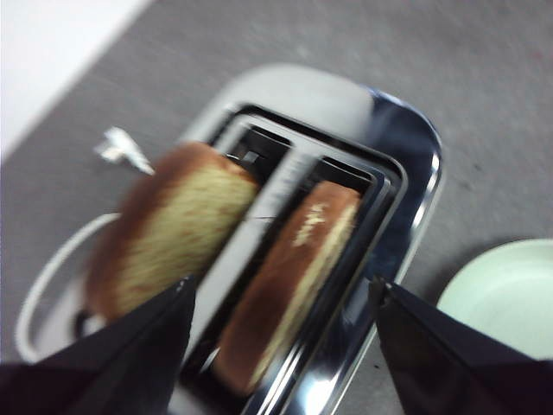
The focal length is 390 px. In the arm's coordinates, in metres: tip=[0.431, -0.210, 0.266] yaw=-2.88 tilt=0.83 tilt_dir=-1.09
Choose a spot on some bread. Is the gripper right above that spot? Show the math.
Bread: at (168, 229)
Spot straight below the gripper: (317, 321)
Gap right in the image ≈ -0.072 m
Gap up in the image ≈ 0.046 m
Image right, in the arm's axes = (cos(yaw), sin(yaw)) = (cos(-2.88), sin(-2.88)) = (-0.966, -0.259)
Image up, in the arm's axes = (-sin(yaw), cos(yaw)) = (0.259, -0.966)
Move = gap right × image right + gap up × image up = -0.072 × (-0.966, -0.259) + 0.046 × (0.259, -0.966) = (0.081, -0.026) m
Goal = tip + move = (0.431, -0.210) + (0.081, -0.026) = (0.512, -0.236) m
Distance to move = √(0.081² + (-0.026)²) = 0.085 m
Lined up (within 0.02 m)? 0.085 ≥ 0.02, so no
